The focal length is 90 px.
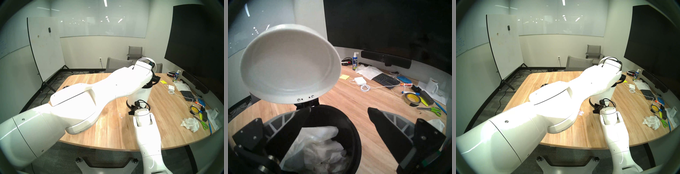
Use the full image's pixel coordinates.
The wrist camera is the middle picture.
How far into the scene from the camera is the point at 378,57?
2.409 ft

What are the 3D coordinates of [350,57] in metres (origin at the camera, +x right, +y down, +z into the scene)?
(0.162, -0.401, 1.166)

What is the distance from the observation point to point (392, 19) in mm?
521

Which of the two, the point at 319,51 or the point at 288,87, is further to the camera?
the point at 288,87

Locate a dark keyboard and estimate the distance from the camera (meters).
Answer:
[385, 80], 0.685 meters

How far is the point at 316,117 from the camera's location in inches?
7.71

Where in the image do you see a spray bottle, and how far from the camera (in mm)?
(354, 61), 882 mm

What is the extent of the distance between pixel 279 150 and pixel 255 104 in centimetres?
79.8

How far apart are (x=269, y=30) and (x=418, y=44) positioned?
2.534ft

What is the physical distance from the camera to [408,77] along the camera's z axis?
74.0 cm

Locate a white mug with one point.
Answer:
(433, 86)

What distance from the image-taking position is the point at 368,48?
78.7 centimetres

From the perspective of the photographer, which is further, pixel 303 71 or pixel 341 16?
pixel 341 16

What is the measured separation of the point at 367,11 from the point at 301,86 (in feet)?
2.75

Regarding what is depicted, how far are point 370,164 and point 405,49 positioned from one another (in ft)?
2.42

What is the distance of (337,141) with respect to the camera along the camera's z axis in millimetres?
191

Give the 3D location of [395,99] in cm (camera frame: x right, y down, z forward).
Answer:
(36.5, 8.3, 52.4)

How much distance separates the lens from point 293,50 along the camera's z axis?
13.1cm

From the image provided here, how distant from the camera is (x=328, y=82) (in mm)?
208

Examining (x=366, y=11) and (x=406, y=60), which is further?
(x=366, y=11)

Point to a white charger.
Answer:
(360, 80)

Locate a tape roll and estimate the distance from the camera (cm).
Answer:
(412,98), 48.5 cm
